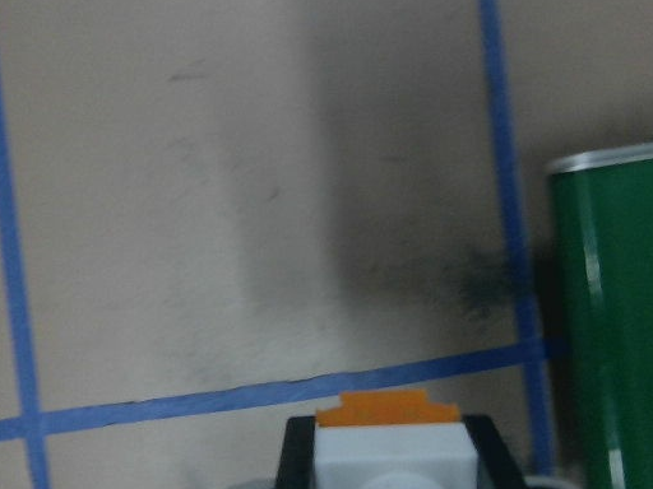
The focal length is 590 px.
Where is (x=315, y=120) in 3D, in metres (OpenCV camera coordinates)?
(-0.005, -0.059, 0.280)

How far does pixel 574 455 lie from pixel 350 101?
0.665 ft

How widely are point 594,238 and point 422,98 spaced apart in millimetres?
105

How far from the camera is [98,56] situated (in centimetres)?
27.9

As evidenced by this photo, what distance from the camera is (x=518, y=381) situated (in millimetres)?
284

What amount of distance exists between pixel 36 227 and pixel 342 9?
0.582 ft

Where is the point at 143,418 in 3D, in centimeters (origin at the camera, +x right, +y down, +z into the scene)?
(-8.7, 8.3, 28.5)

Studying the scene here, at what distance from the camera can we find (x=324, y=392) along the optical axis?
0.933 ft

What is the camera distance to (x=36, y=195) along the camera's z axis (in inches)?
11.08

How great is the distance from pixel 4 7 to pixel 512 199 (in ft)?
0.842

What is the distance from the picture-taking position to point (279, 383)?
285 millimetres

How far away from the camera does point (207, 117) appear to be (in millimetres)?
280

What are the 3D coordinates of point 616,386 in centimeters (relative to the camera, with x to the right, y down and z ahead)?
(11.1, 5.5, 22.4)

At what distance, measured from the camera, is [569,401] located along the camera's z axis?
0.929 ft

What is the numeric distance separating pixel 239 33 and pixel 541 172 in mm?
159

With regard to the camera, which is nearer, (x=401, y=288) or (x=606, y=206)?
(x=606, y=206)

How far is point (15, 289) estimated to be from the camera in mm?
283

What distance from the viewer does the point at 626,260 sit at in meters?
0.217

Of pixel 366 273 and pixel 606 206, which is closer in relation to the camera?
pixel 606 206

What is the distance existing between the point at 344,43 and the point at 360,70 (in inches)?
0.57

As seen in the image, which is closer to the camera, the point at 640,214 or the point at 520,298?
the point at 640,214
